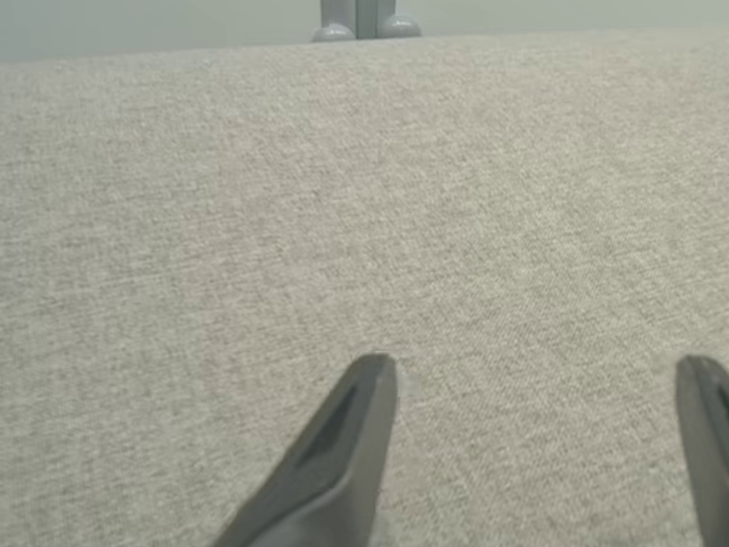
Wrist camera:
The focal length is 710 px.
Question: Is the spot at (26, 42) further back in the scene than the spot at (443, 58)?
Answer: Yep.

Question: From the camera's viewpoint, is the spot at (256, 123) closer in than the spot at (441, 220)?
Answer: Nope.

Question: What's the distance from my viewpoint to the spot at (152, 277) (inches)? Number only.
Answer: 7.0

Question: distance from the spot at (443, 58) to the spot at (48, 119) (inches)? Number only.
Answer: 5.8

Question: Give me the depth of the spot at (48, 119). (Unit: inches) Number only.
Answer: 9.7

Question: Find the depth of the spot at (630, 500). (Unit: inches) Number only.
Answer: 5.0

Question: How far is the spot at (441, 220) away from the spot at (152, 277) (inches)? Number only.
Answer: 2.9

